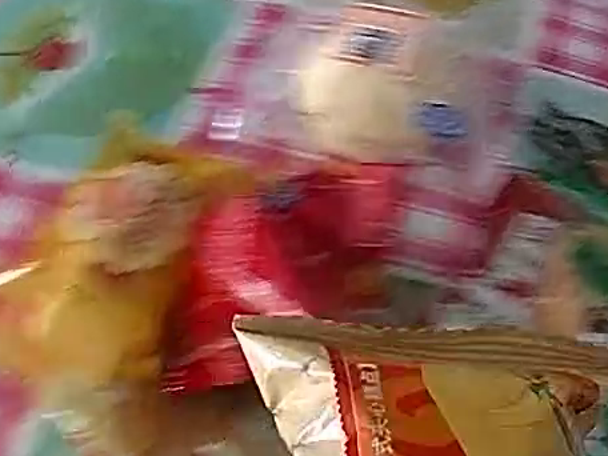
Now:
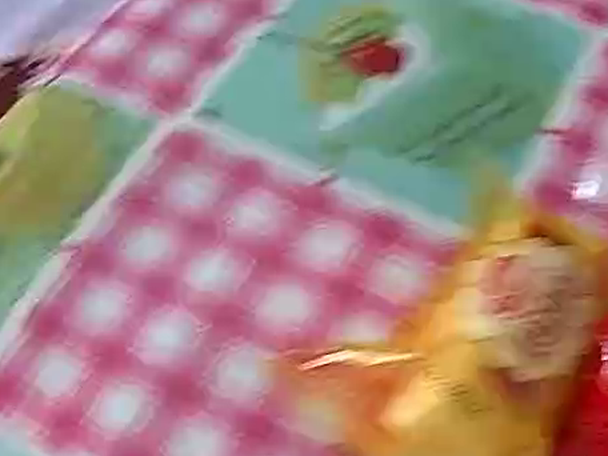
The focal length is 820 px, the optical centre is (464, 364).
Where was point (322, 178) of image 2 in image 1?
[3, 162]
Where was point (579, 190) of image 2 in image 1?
[221, 133]
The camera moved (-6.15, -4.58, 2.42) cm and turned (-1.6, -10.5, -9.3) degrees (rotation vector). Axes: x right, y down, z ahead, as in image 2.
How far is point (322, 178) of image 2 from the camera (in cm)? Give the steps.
Same point in image 1: (3, 162)
Lens distortion: too large to triangulate
Depth ≈ 27.4 cm
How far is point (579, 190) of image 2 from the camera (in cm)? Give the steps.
Same point in image 1: (221, 133)
Lens distortion: too large to triangulate
Depth ≈ 28.6 cm
